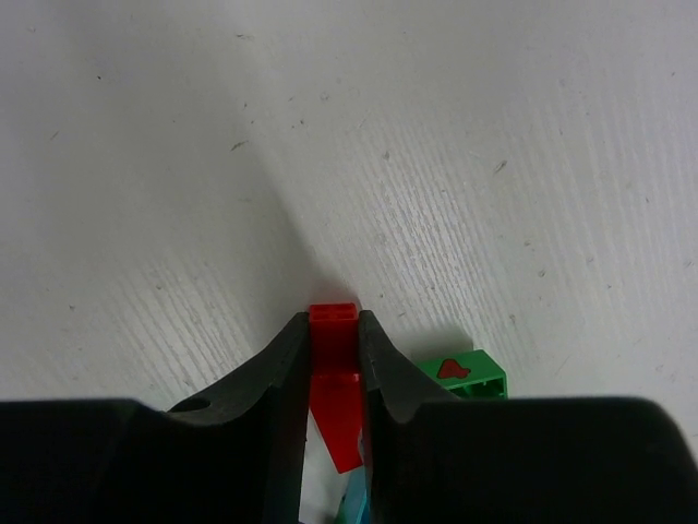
<question>Please report the distance between the lens and pixel (589, 323). In inches, please. Number only.</question>
<answer>6.6</answer>
<question>Please report the distance between the lens and pixel (575, 357). In inches, please. Number only.</question>
<answer>6.7</answer>
<question>Please report the distance between the lens and pixel (32, 108). In inches, please. Number only.</question>
<answer>4.9</answer>
<question>Please report the distance between the lens and pixel (320, 142). In inches, please. Number only.</question>
<answer>5.4</answer>
